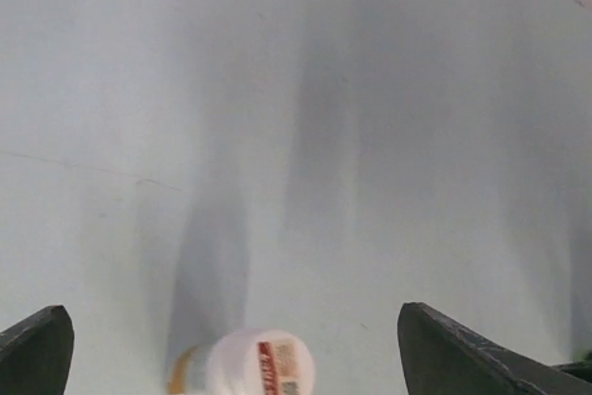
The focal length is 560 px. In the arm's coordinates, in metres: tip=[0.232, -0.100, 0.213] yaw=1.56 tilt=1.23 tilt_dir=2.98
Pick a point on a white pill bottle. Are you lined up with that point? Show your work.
White pill bottle: at (238, 379)
Going straight down, the gripper lands at: (93, 388)
Error right in the picture: about 0.047 m
Error up in the picture: about -0.002 m
Picture right, in the arm's axes = (cos(yaw), sin(yaw)) = (cos(1.56), sin(1.56)) = (0.011, 1.000)
Picture up, in the arm's axes = (-sin(yaw), cos(yaw)) = (-1.000, 0.011)
Move = error right * picture right + error up * picture up = 0.047 * (0.011, 1.000) + (-0.002) * (-1.000, 0.011) = (0.003, 0.047) m
New position = tip + move = (0.232, -0.100) + (0.003, 0.047) = (0.235, -0.053) m
Length of the move = sqrt(0.003^2 + 0.047^2) = 0.047 m
Lined up (within 0.02 m)? 0.047 >= 0.02, so no
